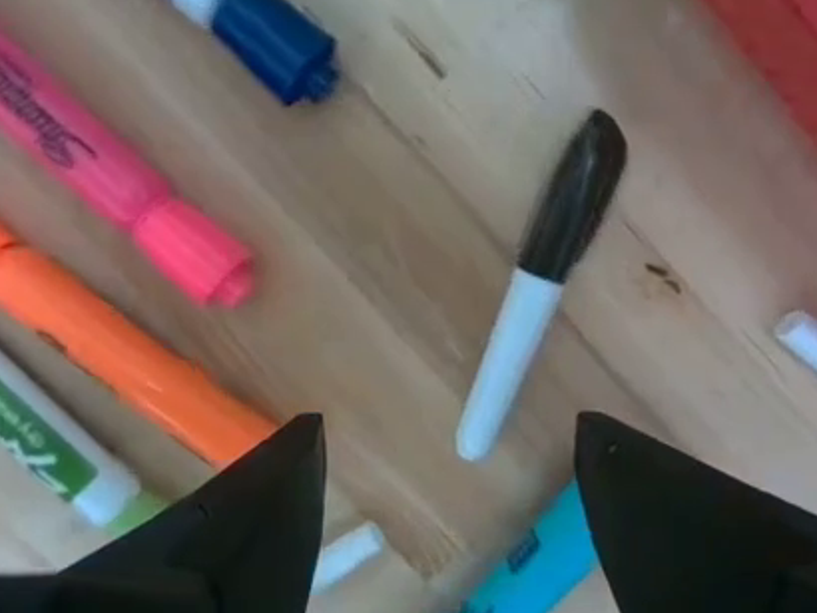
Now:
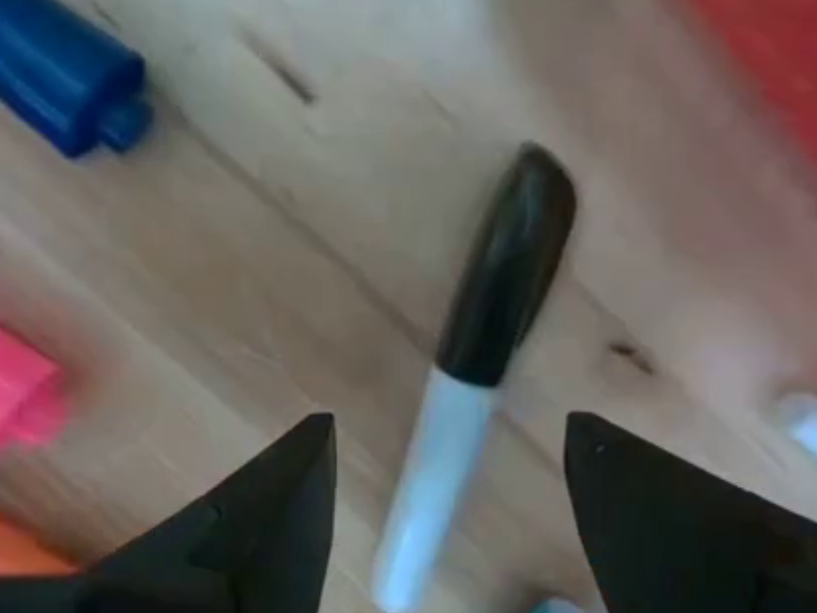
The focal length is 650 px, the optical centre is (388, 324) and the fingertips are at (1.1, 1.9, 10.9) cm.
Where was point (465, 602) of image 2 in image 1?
[522, 464]
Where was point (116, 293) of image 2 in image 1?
[293, 203]
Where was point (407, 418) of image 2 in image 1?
[491, 313]
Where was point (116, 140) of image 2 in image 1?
[314, 94]
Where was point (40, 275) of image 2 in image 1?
[242, 186]
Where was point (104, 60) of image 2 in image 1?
[314, 40]
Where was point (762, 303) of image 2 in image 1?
[764, 240]
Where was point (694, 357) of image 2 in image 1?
[712, 279]
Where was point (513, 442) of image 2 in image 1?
[570, 337]
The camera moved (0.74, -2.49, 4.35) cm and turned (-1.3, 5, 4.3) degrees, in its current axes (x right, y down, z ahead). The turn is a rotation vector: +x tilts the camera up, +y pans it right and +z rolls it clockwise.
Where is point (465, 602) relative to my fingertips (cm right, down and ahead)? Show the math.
In image 1: (522, 464)
Lens distortion: small
Without the rotation = (522, 464) rotated by (1.3, -5, -4.3) degrees = (473, 439)
Parallax in y = 439 − 602 = -163 px
Pixels from centre = 439 − 324 = 115 px
Depth = (focal length × move down − pixels from centre × move ahead) / parallax = (650 × (-2.49) − 115 × 4.35) / (-163) = (-1618.5 − 500.25) / (-163) = -2118.75 / (-163) = 13.0 cm
Right of the camera = (x − centre x) × depth / focal length = (465 − 388) × 13.0 / 650 = 1.5 cm
Down from the camera = (y − centre y) × depth / focal length = (602 − 324) × 13.0 / 650 = 5.6 cm
From the fingertips = (right, down, depth) − fingertips = (1.5, 5.6, 13.0) − (1.1, 1.9, 10.9) = (0.4, 3.7, 2.1) cm
Between the fingers? no
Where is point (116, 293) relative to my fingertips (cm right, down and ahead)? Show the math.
In image 1: (293, 203)
Lens distortion: small
Without the rotation = (293, 203) rotated by (1.3, -5, -4.3) degrees = (224, 195)
Parallax in x = 224 − 116 = 108 px
Pixels from centre = 224 − 388 = -164 px
Depth = (focal length × move right − pixels from centre × move ahead) / parallax = (650 × 0.74 − (-164) × 4.35) / 108 = (481 − (-713.4)) / 108 = 1194.4 / 108 = 11.1 cm
Right of the camera = (x − centre x) × depth / focal length = (116 − 388) × 11.1 / 650 = -4.6 cm
Down from the camera = (y − centre y) × depth / focal length = (293 − 324) × 11.1 / 650 = -0.5 cm
From the fingertips = (right, down, depth) − fingertips = (-4.6, -0.5, 11.1) − (1.1, 1.9, 10.9) = (-5.7, -2.4, 0.2) cm
Between the fingers? no
